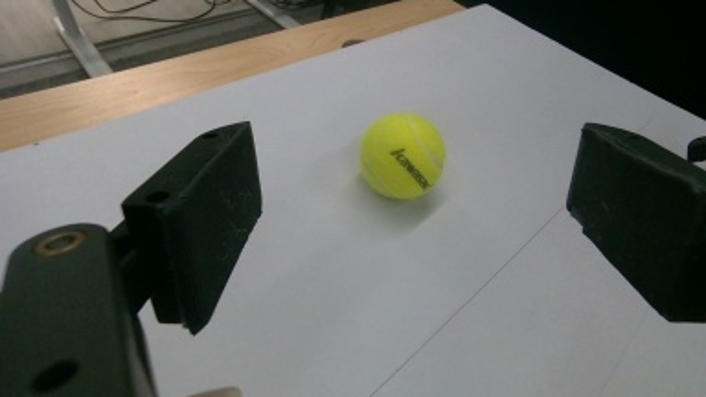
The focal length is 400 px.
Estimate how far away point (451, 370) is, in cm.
23.6
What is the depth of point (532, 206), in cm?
34.3
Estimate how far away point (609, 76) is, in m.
0.542
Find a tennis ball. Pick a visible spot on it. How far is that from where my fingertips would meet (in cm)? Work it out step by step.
Where the fingertips would meet: at (407, 162), depth: about 10.8 cm
Tennis ball: at (401, 146), depth: about 27.9 cm
Forward = object depth - fingertip depth = 27.9 - 10.8 = 17.1 cm
Right of the fingertips: about 0.4 cm
Down from the fingertips: about -1.9 cm
Distance = sqrt(forward^2 + right^2 + down^2) = sqrt(17.1^2 + 0.4^2 + (-1.9)^2) = 17.2 cm
